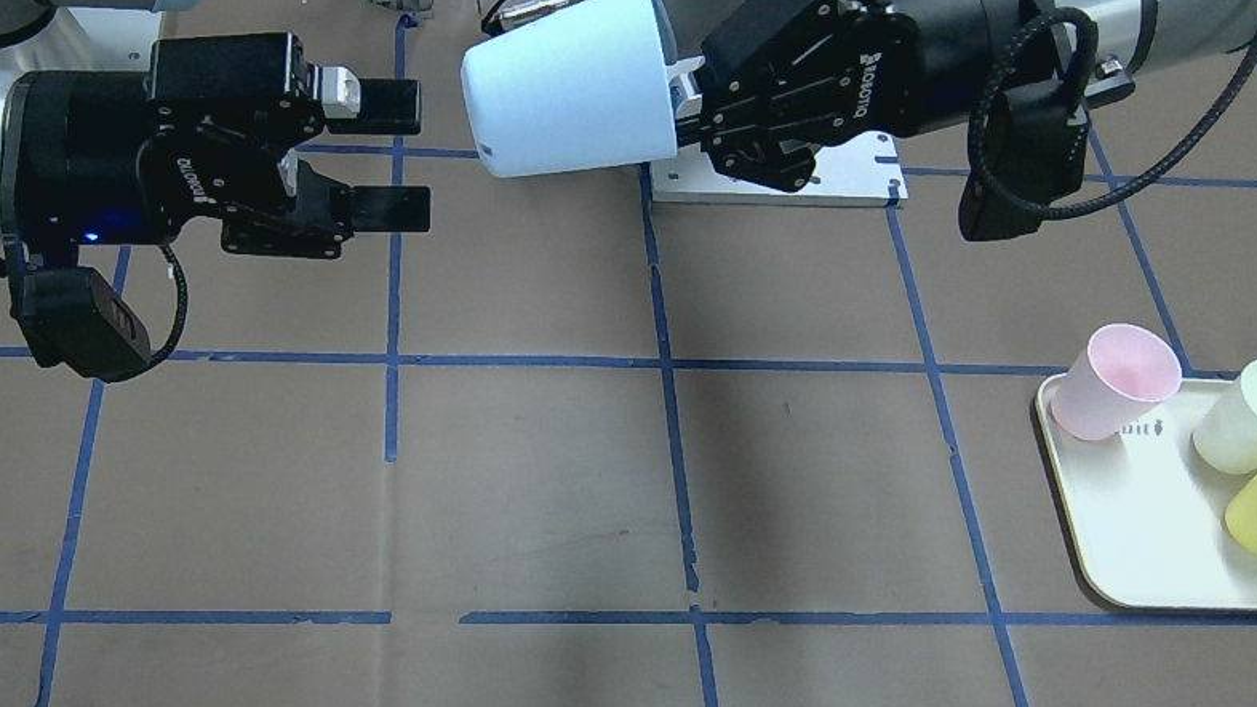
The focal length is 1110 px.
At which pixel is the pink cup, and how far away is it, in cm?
(1123, 371), 94.3 cm
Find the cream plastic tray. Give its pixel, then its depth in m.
(1144, 512), 0.926 m
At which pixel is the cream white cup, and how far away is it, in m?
(1246, 421), 0.896 m
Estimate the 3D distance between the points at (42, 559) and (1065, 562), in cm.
81.3
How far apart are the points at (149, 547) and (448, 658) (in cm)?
25.0
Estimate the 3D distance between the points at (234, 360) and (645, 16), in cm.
58.0
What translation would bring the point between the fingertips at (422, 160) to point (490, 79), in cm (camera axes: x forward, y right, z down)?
-2.1, 3.0, -3.0
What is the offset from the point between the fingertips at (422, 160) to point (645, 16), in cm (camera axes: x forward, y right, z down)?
-3.7, 9.4, -5.0
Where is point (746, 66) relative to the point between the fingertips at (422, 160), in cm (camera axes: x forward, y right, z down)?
-0.9, 14.2, -3.9
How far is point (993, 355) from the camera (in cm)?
99.8
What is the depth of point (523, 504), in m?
0.906
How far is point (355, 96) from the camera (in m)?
0.444
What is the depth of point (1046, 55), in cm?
49.0
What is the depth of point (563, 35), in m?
0.469
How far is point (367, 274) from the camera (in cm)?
101.1
